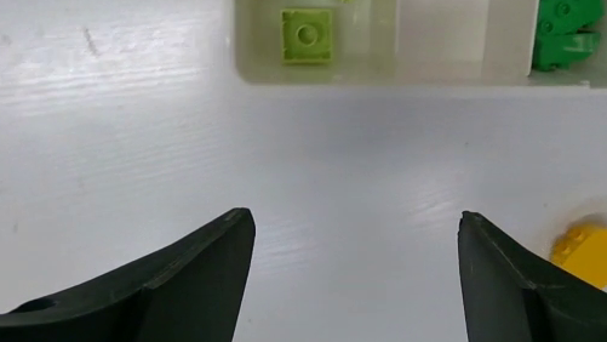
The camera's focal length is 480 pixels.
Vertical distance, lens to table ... 33.0 cm
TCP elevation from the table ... 19.4 cm
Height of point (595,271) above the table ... 3.7 cm
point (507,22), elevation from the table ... 3.3 cm
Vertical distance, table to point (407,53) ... 0.0 cm
